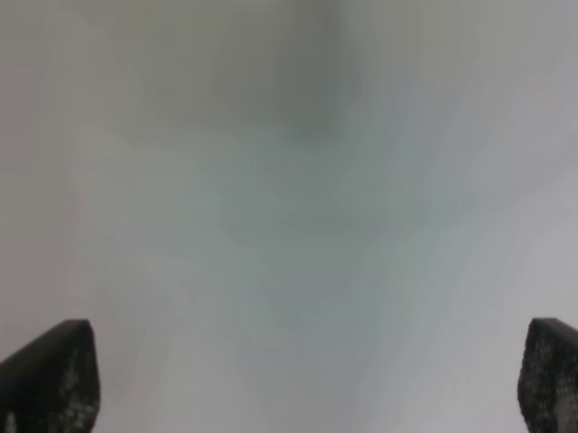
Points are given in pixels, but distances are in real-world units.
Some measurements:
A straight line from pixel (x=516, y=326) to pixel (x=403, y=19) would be 160 millimetres long.
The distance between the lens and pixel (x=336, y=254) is 279 millimetres.
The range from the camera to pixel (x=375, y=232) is 275 millimetres.
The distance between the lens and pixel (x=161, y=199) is 279 millimetres.
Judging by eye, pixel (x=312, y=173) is 271 millimetres from the camera.
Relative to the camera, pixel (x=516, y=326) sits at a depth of 278 millimetres.
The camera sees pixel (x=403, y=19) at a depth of 252 millimetres.
